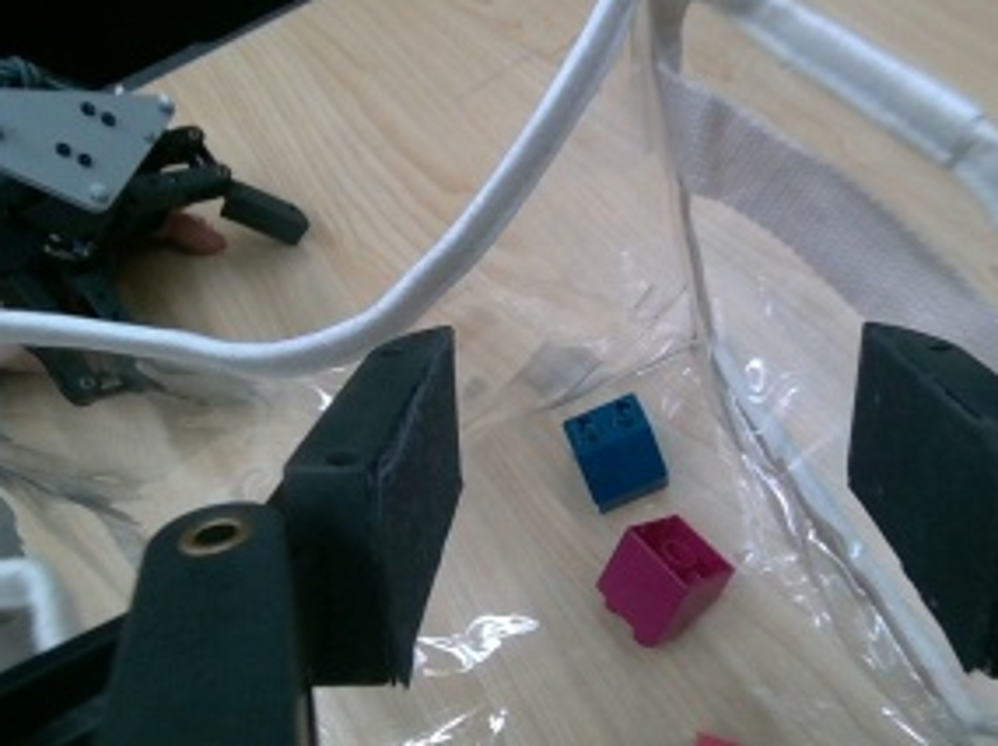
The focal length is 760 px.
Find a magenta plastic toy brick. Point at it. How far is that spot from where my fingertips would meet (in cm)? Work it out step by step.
Where the fingertips would meet: at (650, 370), depth ≈ 11.2 cm
Magenta plastic toy brick: at (667, 576), depth ≈ 26.3 cm
Ahead = object depth − fingertip depth = 26.3 − 11.2 = 15.1 cm
Right of the fingertips ≈ 1.8 cm
Down from the fingertips ≈ 8.0 cm
Distance = √(ahead² + right² + down²) = √(15.1² + 1.8² + 8.0²) = 17.2 cm
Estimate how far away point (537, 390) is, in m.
0.340
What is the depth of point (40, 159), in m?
0.264
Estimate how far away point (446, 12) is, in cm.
49.1
